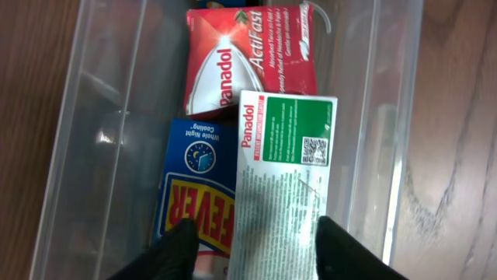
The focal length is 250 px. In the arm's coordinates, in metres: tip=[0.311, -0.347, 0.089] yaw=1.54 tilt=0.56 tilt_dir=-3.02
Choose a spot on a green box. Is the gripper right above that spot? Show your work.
Green box: pixel (283, 179)
Spot straight below the gripper: (253, 214)
Gap right in the picture ≈ 0.014 m
Gap up in the picture ≈ 0.017 m
Picture right, in the arm's axes = (cos(yaw), sin(yaw)) = (cos(1.54), sin(1.54)) = (0.031, 1.000)
Picture up, in the arm's axes = (-sin(yaw), cos(yaw)) = (-1.000, 0.031)
Move = gap right × picture right + gap up × picture up = 0.014 × (0.031, 1.000) + 0.017 × (-1.000, 0.031) = (-0.017, 0.015) m
Goal = tip + move = (0.311, -0.347) + (-0.017, 0.015) = (0.294, -0.332) m
Length of the move = √((-0.017)² + 0.015²) = 0.023 m
Lined up (within 0.02 m)? 0.023 ≥ 0.02, so no
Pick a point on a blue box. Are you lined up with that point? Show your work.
Blue box: pixel (190, 194)
Spot straight below the gripper: (253, 214)
Gap right in the picture ≈ -0.043 m
Gap up in the picture ≈ 0.006 m
Picture right, in the arm's axes = (cos(yaw), sin(yaw)) = (cos(1.54), sin(1.54)) = (0.031, 1.000)
Picture up, in the arm's axes = (-sin(yaw), cos(yaw)) = (-1.000, 0.031)
Move = gap right × picture right + gap up × picture up = -0.043 × (0.031, 1.000) + 0.006 × (-1.000, 0.031) = (-0.007, -0.043) m
Goal = tip + move = (0.311, -0.347) + (-0.007, -0.043) = (0.304, -0.390) m
Length of the move = √((-0.007)² + (-0.043)²) = 0.044 m
Lined up (within 0.02 m)? 0.044 ≥ 0.02, so no
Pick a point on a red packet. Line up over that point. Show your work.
Red packet: pixel (241, 63)
Spot straight below the gripper: (253, 214)
Gap right in the picture ≈ -0.010 m
Gap up in the picture ≈ 0.085 m
Picture right, in the arm's axes = (cos(yaw), sin(yaw)) = (cos(1.54), sin(1.54)) = (0.031, 1.000)
Picture up, in the arm's axes = (-sin(yaw), cos(yaw)) = (-1.000, 0.031)
Move = gap right × picture right + gap up × picture up = -0.010 × (0.031, 1.000) + 0.085 × (-1.000, 0.031) = (-0.085, -0.007) m
Goal = tip + move = (0.311, -0.347) + (-0.085, -0.007) = (0.226, -0.354) m
Length of the move = √((-0.085)² + (-0.007)²) = 0.085 m
Already lined up (within 0.02 m)? 0.085 ≥ 0.02, so no
